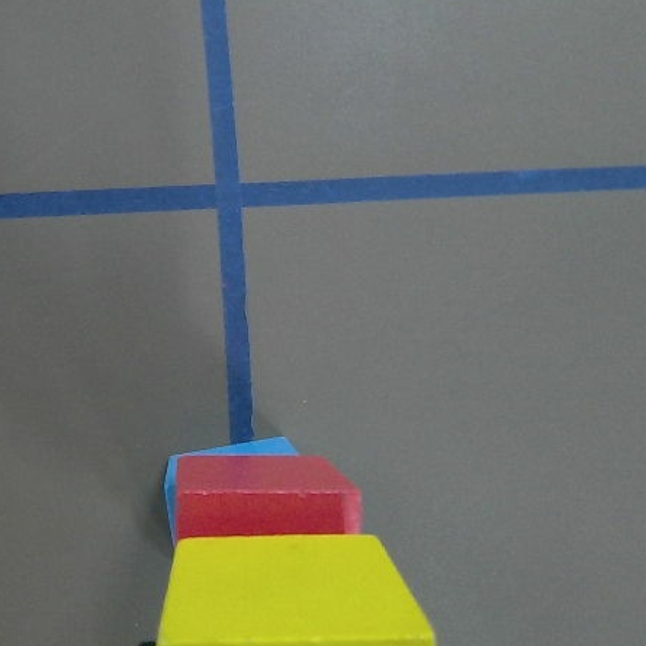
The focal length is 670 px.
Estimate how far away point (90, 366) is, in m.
0.27
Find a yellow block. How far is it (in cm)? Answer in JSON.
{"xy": [259, 594], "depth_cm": 13.7}
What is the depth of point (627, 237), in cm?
28.4
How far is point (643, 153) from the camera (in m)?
0.28
